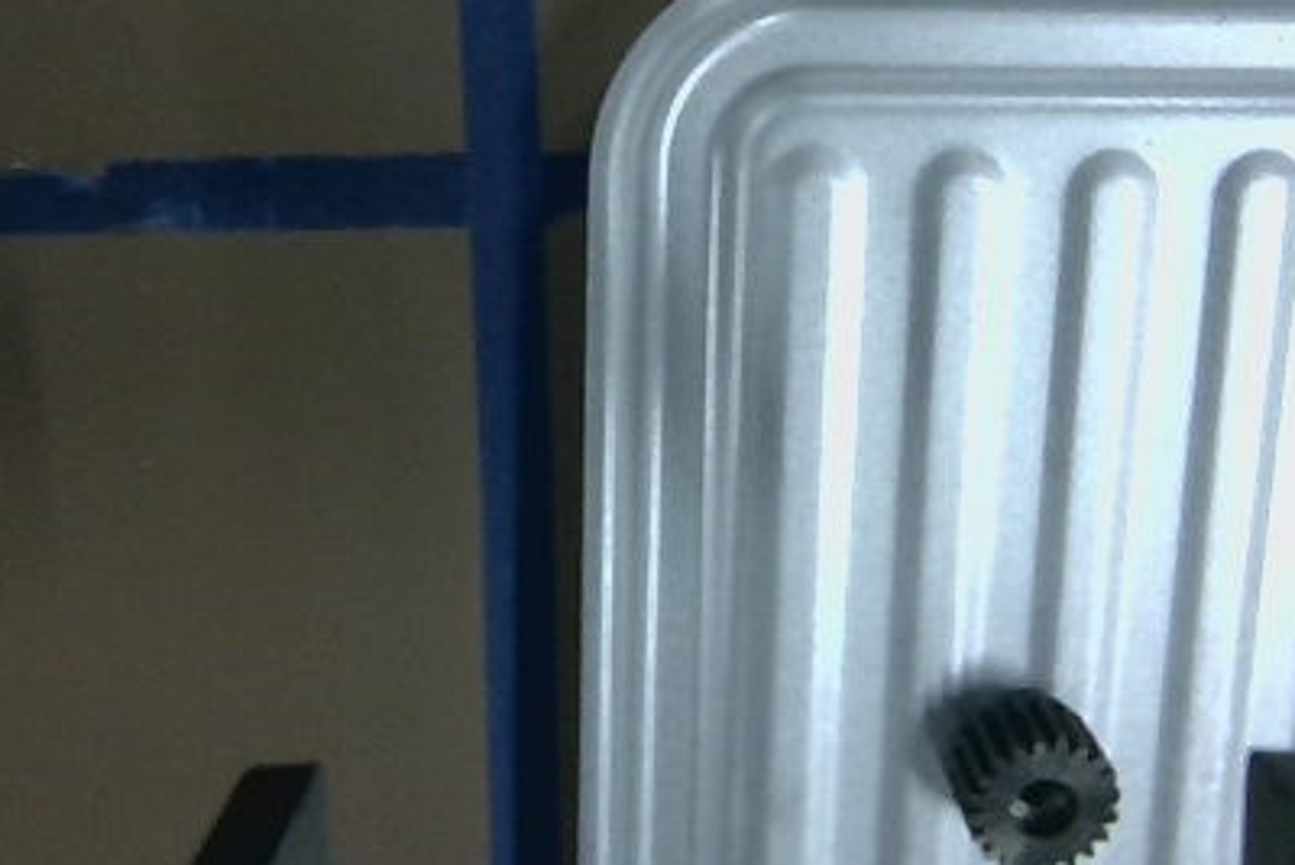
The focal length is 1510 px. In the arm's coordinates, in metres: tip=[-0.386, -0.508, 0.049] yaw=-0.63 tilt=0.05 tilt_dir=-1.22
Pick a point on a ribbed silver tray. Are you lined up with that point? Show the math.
Ribbed silver tray: at (1170, 338)
Spot straight below the gripper: (733, 610)
Offset right in the image ~ 0.060 m
Offset up in the image ~ 0.038 m
Image right, in the arm's axes = (cos(yaw), sin(yaw)) = (cos(-0.63), sin(-0.63)) = (0.808, -0.589)
Image up, in the arm's axes = (-sin(yaw), cos(yaw)) = (0.589, 0.808)
Move = offset right * image right + offset up * image up = 0.060 * (0.808, -0.589) + 0.038 * (0.589, 0.808) = (0.071, -0.005) m
Target = tip + move = (-0.386, -0.508) + (0.071, -0.005) = (-0.315, -0.513) m
Distance to move = sqrt(0.071**2 + (-0.005)**2) = 0.071 m
Lined up (within 0.02 m)? 0.071 >= 0.02, so no
